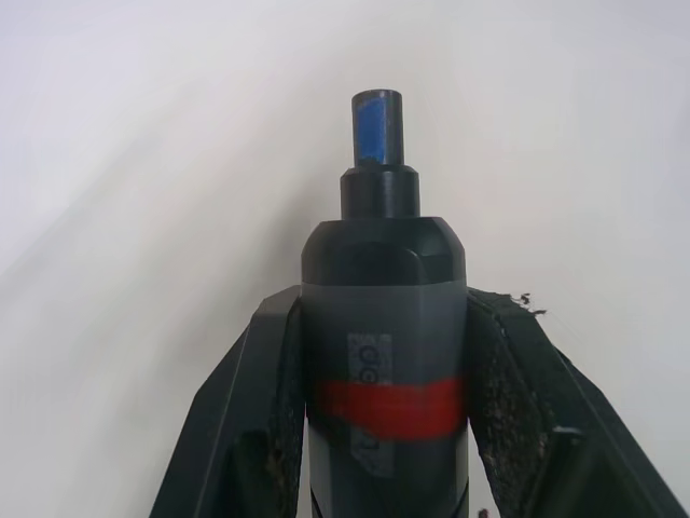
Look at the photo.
the electric screwdriver @ (384,356) camera distance (inches) = 2.9
distance between the spot at (285,341) and the electric screwdriver @ (384,356) (inches) = 0.7
d(the spot at (342,351), the spot at (177,246)) (inches) = 3.8
sensor-to-spot at (319,341) distance (inches) = 3.2
estimated 3D distance, the spot at (457,397) to the spot at (319,341) (inches) = 1.1
sensor-to-spot at (342,351) distance (inches) = 3.0
